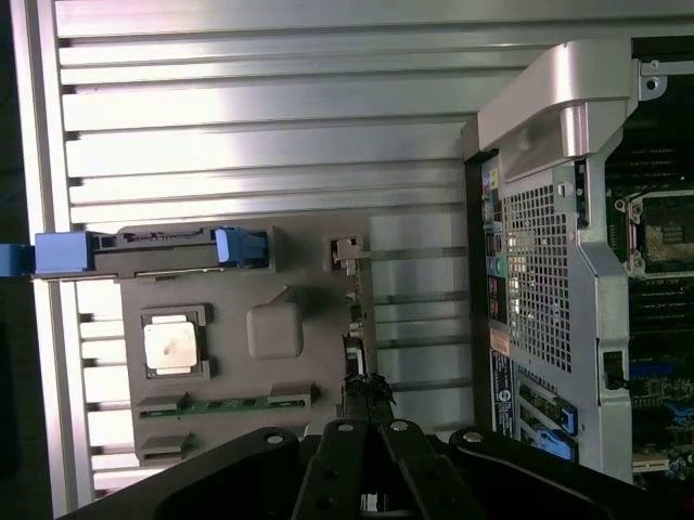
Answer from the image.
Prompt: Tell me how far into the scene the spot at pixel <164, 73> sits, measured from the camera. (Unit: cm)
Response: ~37.1 cm

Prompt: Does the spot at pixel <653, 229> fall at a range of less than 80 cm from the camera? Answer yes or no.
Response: yes

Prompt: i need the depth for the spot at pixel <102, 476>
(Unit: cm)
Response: ~38.2 cm

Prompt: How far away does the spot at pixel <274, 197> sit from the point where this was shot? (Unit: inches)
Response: ~14.8 in

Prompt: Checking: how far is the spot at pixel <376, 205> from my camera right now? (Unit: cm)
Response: ~38.0 cm

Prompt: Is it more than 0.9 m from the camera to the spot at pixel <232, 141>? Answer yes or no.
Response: no

